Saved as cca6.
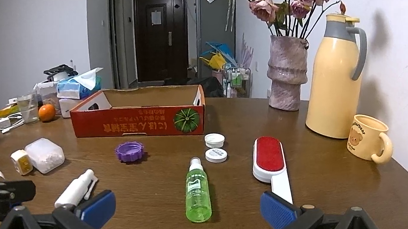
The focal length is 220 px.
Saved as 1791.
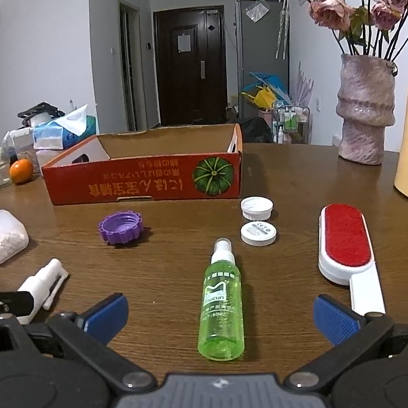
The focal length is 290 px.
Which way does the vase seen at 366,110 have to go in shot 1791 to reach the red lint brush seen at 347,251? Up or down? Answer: Down.
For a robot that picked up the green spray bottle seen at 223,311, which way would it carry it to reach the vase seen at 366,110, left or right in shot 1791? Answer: Right.
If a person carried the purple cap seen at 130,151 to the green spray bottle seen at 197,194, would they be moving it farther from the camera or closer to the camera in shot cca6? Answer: Closer.
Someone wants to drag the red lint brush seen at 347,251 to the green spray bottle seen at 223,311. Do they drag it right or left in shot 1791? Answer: Left.
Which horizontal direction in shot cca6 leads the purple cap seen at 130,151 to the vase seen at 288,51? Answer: Right.
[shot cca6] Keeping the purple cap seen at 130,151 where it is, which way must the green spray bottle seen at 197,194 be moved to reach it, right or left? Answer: Left.
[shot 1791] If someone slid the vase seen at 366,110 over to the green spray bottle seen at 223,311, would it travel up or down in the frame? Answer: Down.
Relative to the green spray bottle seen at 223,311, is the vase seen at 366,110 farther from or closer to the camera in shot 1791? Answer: Farther.
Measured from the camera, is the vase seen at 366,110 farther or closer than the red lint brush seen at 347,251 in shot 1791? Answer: Farther.
